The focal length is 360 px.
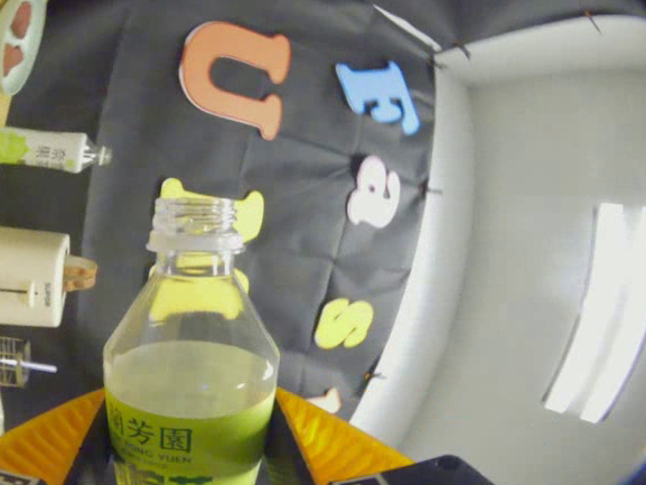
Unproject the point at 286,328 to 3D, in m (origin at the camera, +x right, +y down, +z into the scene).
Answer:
(-0.098, 0.287, 1.029)

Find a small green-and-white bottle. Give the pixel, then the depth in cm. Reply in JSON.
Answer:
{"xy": [33, 149], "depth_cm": 34.7}

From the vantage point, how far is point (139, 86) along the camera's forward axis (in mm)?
618

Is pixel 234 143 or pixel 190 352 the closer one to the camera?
pixel 190 352

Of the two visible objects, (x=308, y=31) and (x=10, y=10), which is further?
(x=308, y=31)

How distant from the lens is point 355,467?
3.35 inches

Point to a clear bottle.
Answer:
(190, 362)

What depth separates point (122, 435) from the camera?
88mm

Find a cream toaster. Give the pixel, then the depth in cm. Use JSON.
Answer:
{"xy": [12, 274], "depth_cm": 32.7}

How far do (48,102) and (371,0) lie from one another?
1032 millimetres

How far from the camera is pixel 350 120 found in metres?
1.042

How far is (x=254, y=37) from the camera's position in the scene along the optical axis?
0.761m

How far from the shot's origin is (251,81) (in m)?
0.795

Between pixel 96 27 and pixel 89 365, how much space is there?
906 mm

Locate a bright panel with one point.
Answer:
(605, 307)

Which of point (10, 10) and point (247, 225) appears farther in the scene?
point (247, 225)

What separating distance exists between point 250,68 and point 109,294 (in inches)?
27.83

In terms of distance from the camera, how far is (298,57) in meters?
0.869

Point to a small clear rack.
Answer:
[3,362]

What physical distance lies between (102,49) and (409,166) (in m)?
1.054

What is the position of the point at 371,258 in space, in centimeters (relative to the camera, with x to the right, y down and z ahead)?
(16.3, 5.7, 119.3)

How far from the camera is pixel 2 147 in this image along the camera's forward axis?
12.37 inches
